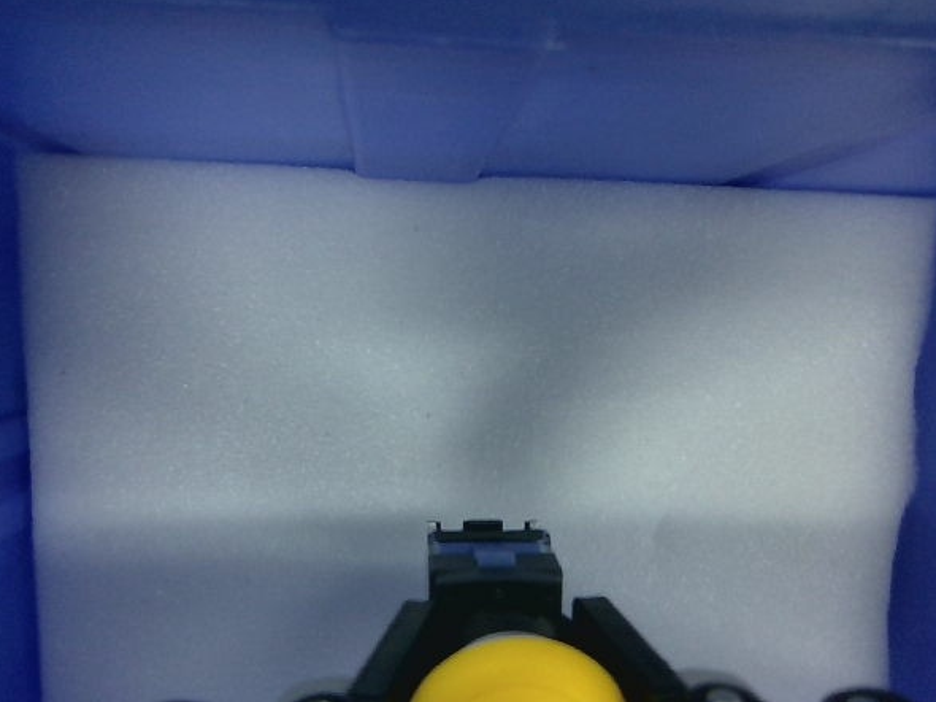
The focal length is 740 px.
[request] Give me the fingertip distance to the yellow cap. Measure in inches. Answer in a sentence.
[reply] The gap from the gripper tips to the yellow cap is around 1.8 inches.
